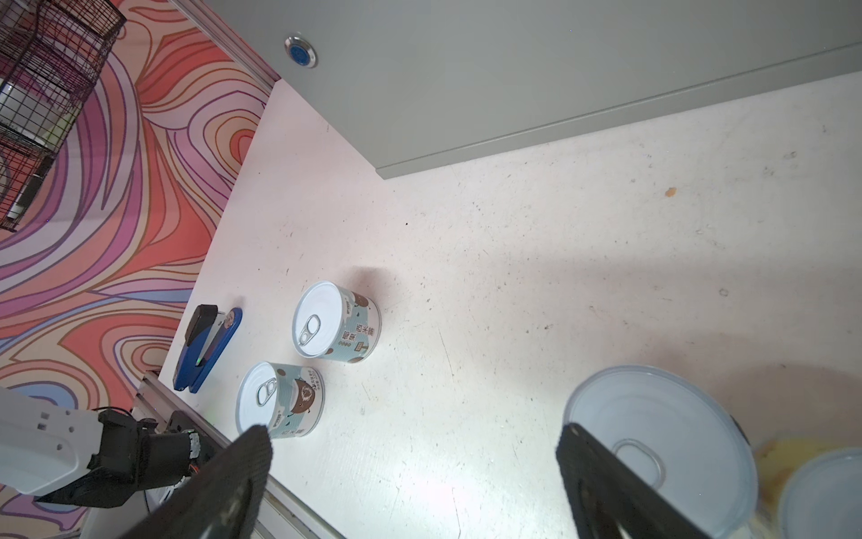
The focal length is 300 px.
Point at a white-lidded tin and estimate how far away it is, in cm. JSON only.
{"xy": [336, 317], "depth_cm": 29.7}
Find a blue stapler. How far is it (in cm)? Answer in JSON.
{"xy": [211, 328], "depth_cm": 48.5}
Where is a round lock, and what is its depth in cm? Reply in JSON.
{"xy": [301, 51], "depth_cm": 25.6}
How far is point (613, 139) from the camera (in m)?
0.266
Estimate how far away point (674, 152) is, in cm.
23.7
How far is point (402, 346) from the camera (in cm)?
31.7
